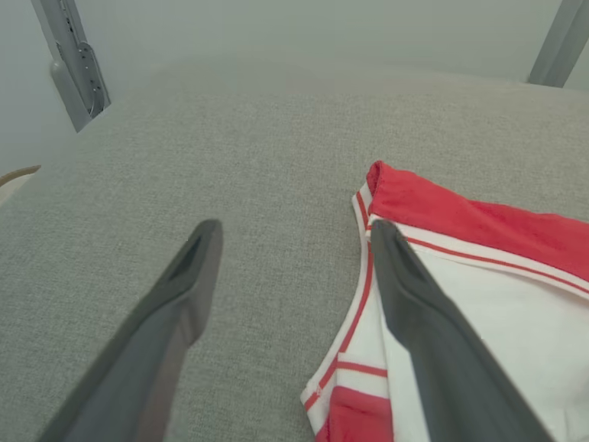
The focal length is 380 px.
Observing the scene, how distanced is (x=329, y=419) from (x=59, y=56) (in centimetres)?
87.4

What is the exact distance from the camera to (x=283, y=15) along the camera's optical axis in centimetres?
71.8

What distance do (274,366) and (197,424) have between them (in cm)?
4.8

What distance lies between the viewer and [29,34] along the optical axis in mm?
654

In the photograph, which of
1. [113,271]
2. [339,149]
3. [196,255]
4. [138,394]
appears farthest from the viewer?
[339,149]

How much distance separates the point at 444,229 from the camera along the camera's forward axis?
234 mm

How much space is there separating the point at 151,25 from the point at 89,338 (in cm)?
77.5

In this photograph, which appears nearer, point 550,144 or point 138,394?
point 138,394

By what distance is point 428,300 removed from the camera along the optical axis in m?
0.078

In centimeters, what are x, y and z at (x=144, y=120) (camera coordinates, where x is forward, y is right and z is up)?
(37.1, -15.2, 10.3)

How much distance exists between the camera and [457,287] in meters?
0.215

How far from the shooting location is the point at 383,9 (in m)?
0.679

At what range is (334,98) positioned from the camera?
390mm

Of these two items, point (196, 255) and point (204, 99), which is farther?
point (204, 99)

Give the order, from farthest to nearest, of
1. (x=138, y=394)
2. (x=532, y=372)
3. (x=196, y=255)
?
(x=532, y=372) → (x=196, y=255) → (x=138, y=394)

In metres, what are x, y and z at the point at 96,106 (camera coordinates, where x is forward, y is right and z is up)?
(0.887, -0.486, 0.282)

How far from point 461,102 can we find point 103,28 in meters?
0.794

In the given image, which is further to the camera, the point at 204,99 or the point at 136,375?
the point at 204,99

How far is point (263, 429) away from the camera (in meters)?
0.188

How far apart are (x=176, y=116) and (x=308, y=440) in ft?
1.015

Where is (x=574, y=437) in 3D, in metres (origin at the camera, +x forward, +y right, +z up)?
(0.167, 0.127, -0.098)

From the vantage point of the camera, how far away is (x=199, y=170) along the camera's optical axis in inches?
11.99

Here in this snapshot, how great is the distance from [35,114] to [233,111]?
0.556 metres
